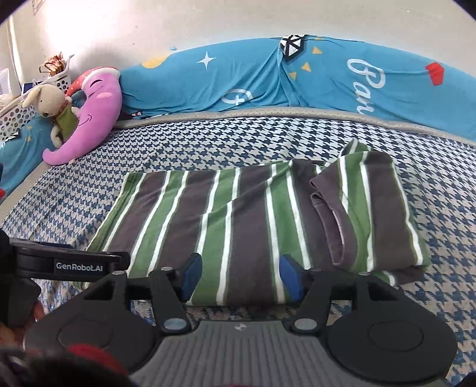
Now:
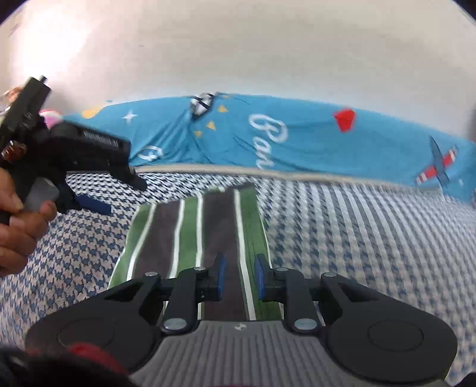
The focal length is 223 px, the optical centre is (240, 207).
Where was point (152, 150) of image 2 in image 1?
[239, 94]
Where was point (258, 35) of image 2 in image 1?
out of view
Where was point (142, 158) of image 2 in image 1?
[228, 103]
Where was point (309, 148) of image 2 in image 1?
[407, 97]
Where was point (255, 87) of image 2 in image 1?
[342, 32]
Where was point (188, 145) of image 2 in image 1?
[282, 87]
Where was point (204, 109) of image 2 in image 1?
[295, 50]
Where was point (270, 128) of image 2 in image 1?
[370, 74]
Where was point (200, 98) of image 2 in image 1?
[290, 39]
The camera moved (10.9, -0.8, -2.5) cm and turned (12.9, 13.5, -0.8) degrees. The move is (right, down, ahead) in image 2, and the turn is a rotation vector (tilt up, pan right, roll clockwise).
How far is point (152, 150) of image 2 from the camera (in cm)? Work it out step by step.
Match in image 1: (239, 94)
Lens distortion: too large to triangulate
Depth by eye ≈ 51.7 cm
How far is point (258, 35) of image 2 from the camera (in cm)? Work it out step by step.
Match in image 1: out of view, so can't triangulate
Depth by eye ≈ 44.7 cm
